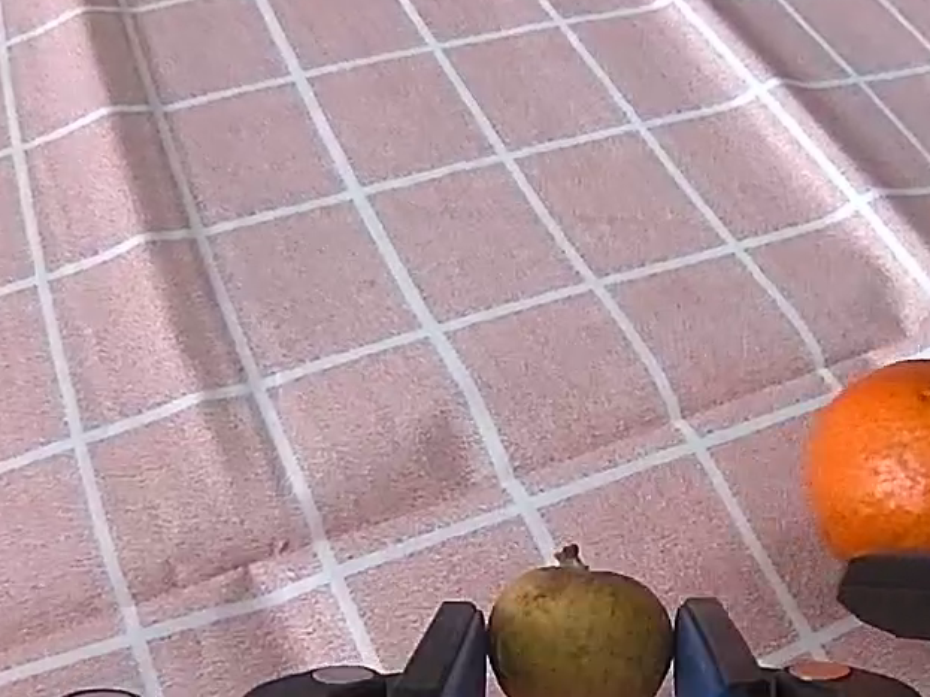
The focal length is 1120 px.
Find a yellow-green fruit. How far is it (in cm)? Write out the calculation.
Location: (581, 642)
Edges: (496, 600), (658, 690)
Size in pixels = sqrt((658 - 496)**2 + (690 - 600)**2) = 185 px
Actual size ~ 2.6 cm
Distance from the camera = focal length * actual size / size in pixels = 1120 * 2.6 / 185 = 15.7 cm
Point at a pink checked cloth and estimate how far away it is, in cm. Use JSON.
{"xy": [150, 245], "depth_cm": 23.7}
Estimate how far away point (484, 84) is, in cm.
29.2
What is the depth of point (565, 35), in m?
0.310
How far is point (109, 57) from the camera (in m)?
0.271
